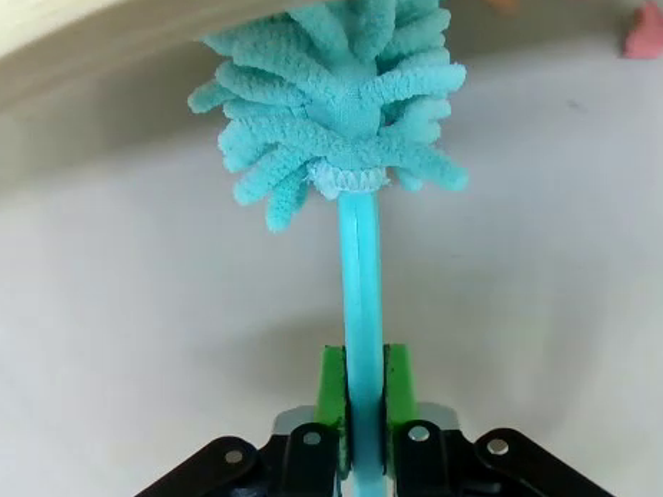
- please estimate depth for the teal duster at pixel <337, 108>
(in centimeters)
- 11.3 cm
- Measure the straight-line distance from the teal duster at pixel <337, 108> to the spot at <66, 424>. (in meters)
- 0.220 m
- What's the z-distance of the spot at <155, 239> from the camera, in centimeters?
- 21.1 cm
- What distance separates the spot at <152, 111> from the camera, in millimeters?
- 203 mm
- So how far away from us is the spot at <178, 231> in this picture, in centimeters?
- 20.9 cm
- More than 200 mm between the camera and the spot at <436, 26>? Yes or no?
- No
